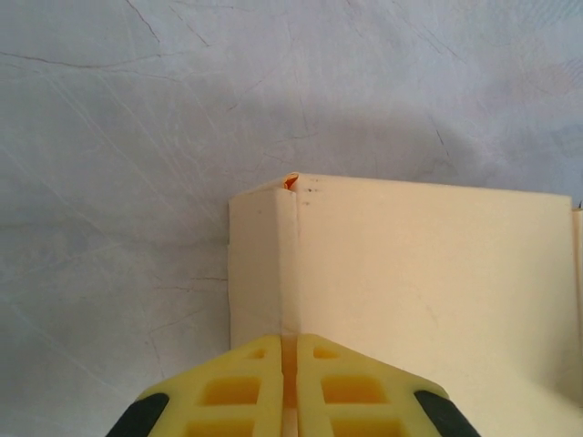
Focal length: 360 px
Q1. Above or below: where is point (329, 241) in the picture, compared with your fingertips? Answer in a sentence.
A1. In the picture, point (329, 241) is above the fingertips.

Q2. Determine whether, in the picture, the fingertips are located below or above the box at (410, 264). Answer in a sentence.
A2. In the picture, the fingertips are below the box at (410, 264).

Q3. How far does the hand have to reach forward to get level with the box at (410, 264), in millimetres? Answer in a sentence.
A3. The forward distance from the fingertips along the approach axis to the box at (410, 264) is 35 mm.

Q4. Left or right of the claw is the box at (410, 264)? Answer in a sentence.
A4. Measured against the claw, the box at (410, 264) lies right.

